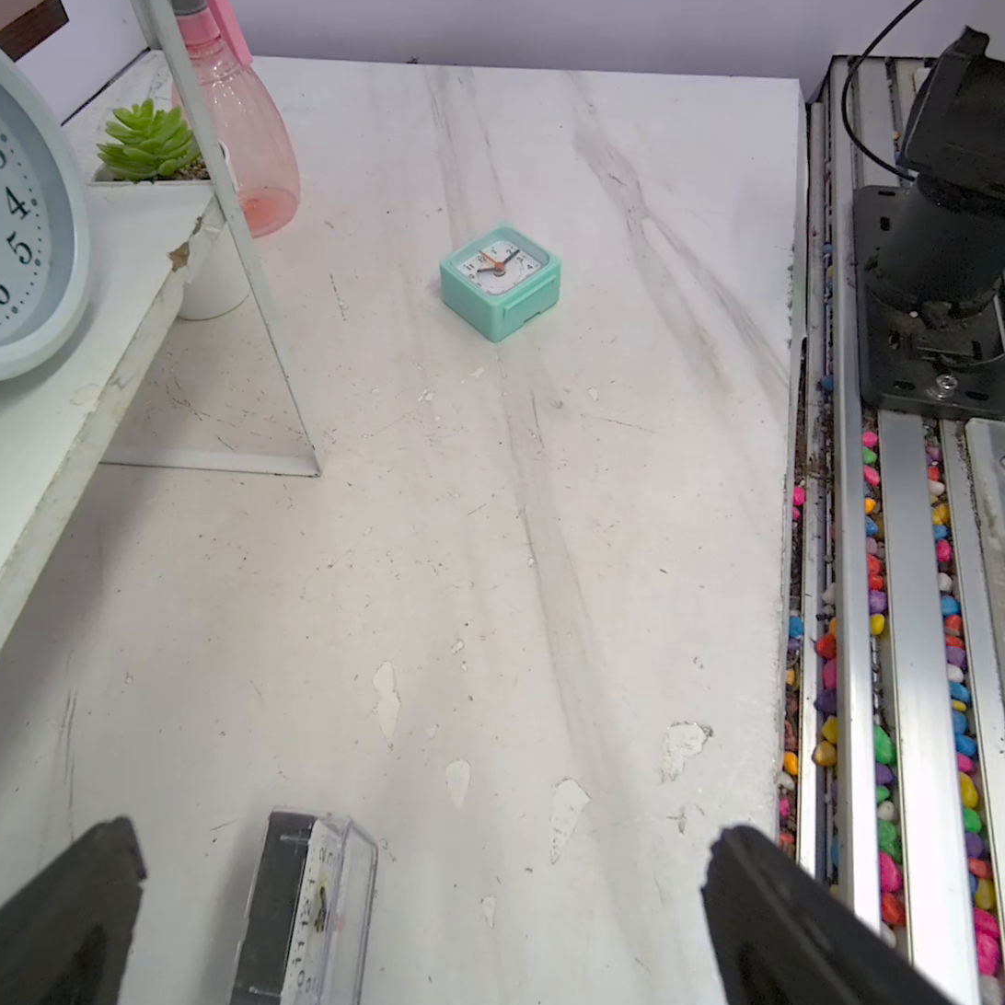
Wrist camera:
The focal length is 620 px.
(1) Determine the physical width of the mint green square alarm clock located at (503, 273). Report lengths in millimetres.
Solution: about 71 mm
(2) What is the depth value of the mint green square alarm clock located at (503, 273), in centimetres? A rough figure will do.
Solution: about 41 cm
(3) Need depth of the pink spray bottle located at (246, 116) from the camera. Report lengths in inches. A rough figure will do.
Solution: about 18 in
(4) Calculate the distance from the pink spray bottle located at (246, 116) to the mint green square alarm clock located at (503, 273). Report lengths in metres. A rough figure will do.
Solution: about 0.23 m
